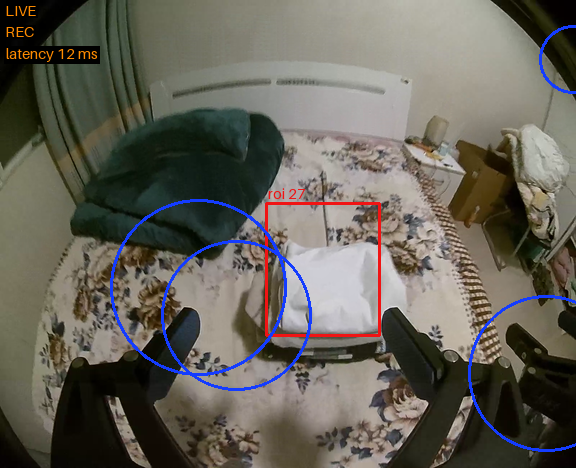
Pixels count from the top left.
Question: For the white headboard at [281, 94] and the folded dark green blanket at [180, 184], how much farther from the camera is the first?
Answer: Approximately 50.8 centimetres

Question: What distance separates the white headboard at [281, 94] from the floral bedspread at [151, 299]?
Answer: Approximately 131.1 centimetres

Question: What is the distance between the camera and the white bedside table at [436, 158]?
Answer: Approximately 119.7 centimetres

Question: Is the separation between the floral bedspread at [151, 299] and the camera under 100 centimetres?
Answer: Yep

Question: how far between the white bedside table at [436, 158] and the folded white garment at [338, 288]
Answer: Approximately 142.1 centimetres

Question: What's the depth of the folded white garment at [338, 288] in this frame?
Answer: Approximately 36.7 centimetres

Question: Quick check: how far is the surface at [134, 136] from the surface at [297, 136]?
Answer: Approximately 89.7 centimetres

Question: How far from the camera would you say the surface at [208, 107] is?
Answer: Approximately 120.9 centimetres

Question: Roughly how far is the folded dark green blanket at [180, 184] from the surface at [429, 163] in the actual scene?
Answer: Approximately 140.3 centimetres

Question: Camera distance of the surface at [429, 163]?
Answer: Approximately 114.7 centimetres

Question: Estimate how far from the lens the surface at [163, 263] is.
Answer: Approximately 62.3 centimetres

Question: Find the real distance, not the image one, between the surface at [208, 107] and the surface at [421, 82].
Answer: Approximately 148.3 centimetres

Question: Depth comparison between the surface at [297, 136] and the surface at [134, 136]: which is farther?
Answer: The surface at [297, 136]

